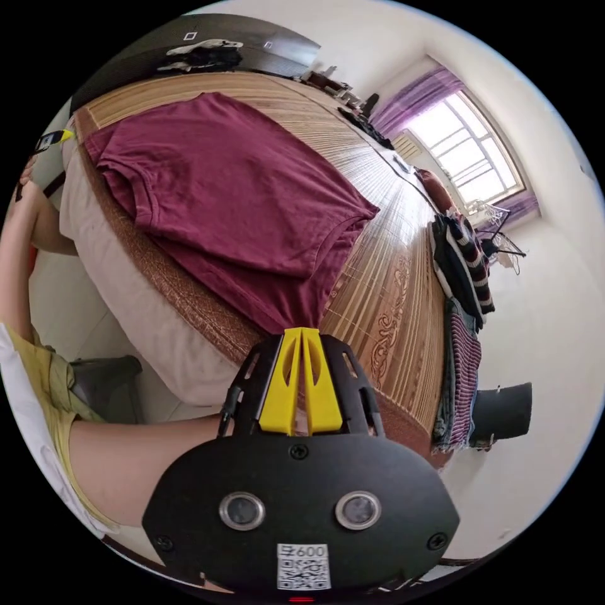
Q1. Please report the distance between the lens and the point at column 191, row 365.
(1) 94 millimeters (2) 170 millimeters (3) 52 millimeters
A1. 2

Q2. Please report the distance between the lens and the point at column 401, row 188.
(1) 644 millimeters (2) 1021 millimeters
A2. 1

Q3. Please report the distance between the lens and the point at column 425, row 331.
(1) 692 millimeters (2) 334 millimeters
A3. 2

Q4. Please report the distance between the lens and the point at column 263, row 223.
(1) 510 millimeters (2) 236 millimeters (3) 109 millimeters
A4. 2

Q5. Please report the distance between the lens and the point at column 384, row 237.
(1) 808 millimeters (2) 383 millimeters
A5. 2

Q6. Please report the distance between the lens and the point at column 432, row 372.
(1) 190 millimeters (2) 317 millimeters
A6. 2

